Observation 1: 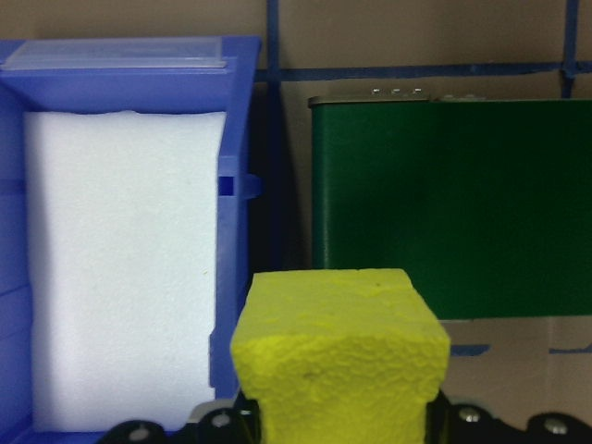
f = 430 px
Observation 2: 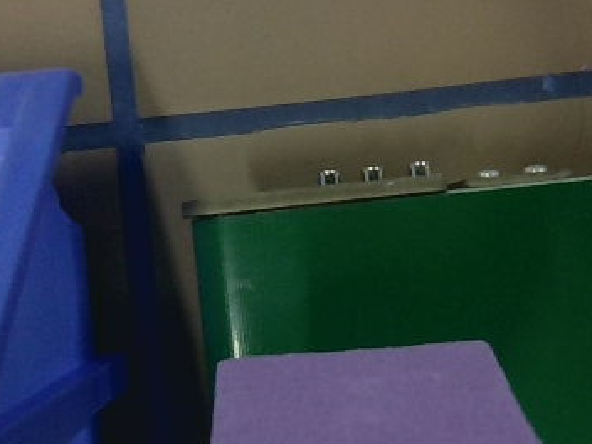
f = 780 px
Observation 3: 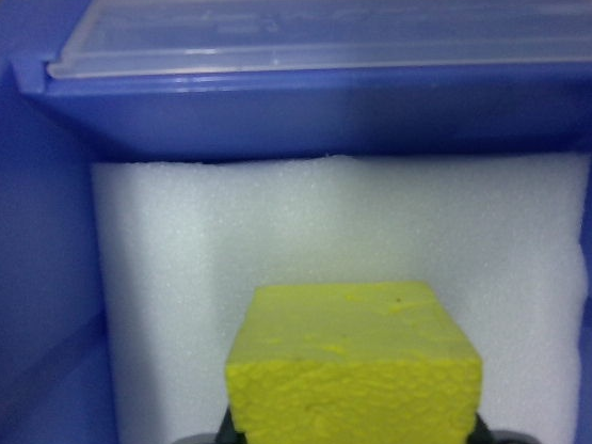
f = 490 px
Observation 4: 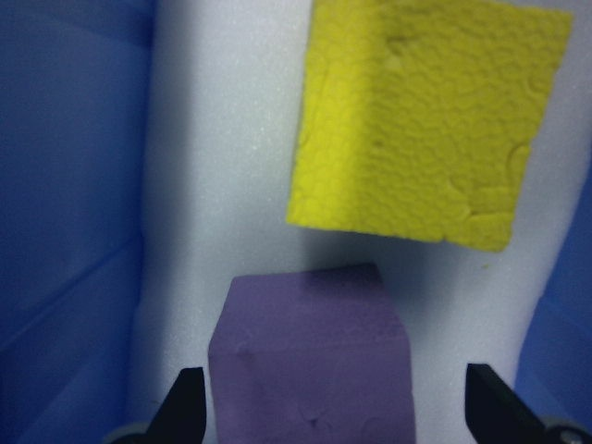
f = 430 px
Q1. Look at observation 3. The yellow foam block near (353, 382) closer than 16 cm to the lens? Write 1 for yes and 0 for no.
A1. 1

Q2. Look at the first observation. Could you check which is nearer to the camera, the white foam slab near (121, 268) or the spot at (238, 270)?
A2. the spot at (238, 270)

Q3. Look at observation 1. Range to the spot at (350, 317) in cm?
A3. 12.4 cm

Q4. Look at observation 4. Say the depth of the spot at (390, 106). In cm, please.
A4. 10.1 cm

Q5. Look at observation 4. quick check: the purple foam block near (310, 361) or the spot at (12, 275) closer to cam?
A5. the spot at (12, 275)

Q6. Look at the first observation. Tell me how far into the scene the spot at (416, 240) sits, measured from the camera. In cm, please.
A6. 29.3 cm

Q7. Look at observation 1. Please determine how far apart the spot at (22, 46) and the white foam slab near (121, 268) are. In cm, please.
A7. 17.8 cm

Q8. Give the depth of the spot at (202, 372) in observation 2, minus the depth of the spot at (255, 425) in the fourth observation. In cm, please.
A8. 17.7 cm

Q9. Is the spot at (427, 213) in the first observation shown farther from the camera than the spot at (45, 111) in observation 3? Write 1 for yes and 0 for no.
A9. 1

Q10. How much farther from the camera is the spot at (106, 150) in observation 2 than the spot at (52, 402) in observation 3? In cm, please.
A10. 16.4 cm

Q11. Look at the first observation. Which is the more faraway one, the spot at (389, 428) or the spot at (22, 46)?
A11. the spot at (22, 46)

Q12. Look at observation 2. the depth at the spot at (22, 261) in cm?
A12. 20.7 cm

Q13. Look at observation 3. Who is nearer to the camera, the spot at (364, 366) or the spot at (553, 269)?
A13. the spot at (364, 366)

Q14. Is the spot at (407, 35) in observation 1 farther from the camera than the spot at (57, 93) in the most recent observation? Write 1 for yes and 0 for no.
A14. 1

